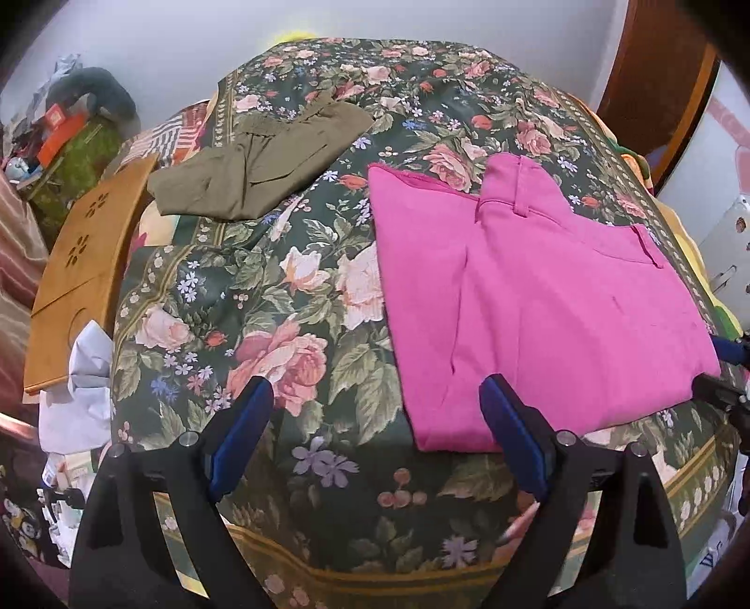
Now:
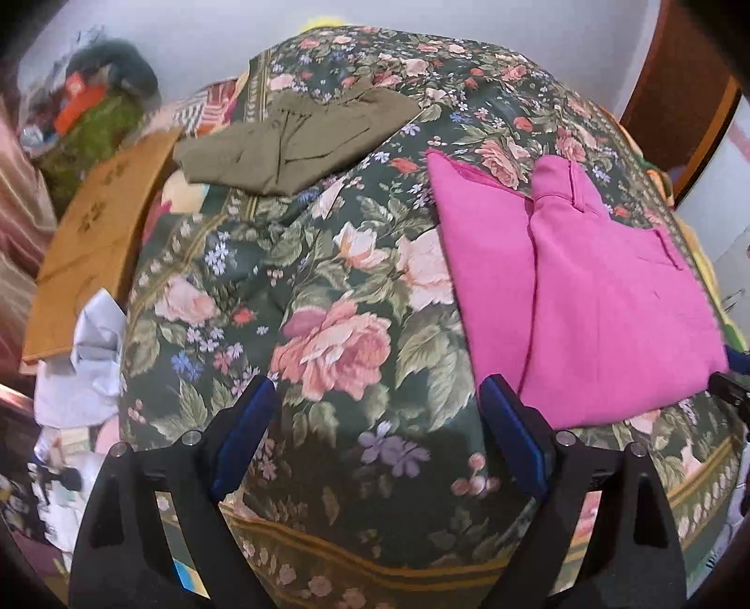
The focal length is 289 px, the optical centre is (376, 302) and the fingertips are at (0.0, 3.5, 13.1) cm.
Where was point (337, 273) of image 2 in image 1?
[282, 297]
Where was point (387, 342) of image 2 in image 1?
[323, 361]
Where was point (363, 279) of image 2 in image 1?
[306, 301]
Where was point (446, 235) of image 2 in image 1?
[381, 252]
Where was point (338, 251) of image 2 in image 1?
[283, 276]
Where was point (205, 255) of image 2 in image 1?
[177, 284]
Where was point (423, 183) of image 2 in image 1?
[367, 198]
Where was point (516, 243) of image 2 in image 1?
[451, 254]
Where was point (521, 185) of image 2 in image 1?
[474, 187]
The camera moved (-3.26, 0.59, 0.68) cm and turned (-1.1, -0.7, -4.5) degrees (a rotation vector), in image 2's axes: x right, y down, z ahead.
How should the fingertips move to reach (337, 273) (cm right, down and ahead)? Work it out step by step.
In image 1: (282, 297)
Lens distortion: small
Corrected for the turn = (282, 297) rotated by (1.1, 0.7, 4.5) degrees = (287, 284)
Parallax in x = 287 - 337 = -50 px
Pixels from centre = 287 - 376 = -89 px
Depth = (focal length * move right - pixels from centre * move ahead) / parallax = (289 * (-3.26) - (-89) * 0.68) / (-50) = (-942.14 - (-60.52)) / (-50) = -881.62 / (-50) = 17.6 cm
Right of the camera = (x - centre x) * depth / focal length = (337 - 376) * 17.6 / 289 = -2.4 cm
Down from the camera = (y - centre y) * depth / focal length = (273 - 302) * 17.6 / 289 = -1.8 cm
Offset = (right, down, depth) - fingertips = (-2.4, -1.8, 17.6) - (0.0, 3.5, 13.1) = (-2.4, -5.3, 4.5) cm
Between the fingers? no
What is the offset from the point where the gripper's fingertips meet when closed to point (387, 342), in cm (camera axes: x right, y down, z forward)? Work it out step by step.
In image 1: (323, 361)
Lens distortion: small
Corrected for the turn = (323, 361) rotated by (1.1, 0.7, 4.5) degrees = (323, 351)
Parallax in x = 323 - 387 = -64 px
Pixels from centre = 323 - 376 = -53 px
Depth = (focal length * move right - pixels from centre * move ahead) / parallax = (289 * (-3.26) - (-53) * 0.68) / (-64) = (-942.14 - (-36.04)) / (-64) = -906.1 / (-64) = 14.2 cm
Right of the camera = (x - centre x) * depth / focal length = (387 - 376) * 14.2 / 289 = 0.5 cm
Down from the camera = (y - centre y) * depth / focal length = (342 - 302) * 14.2 / 289 = 2.0 cm
Offset = (right, down, depth) - fingertips = (0.5, 2.0, 14.2) - (0.0, 3.5, 13.1) = (0.5, -1.5, 1.1) cm
Between the fingers? maybe
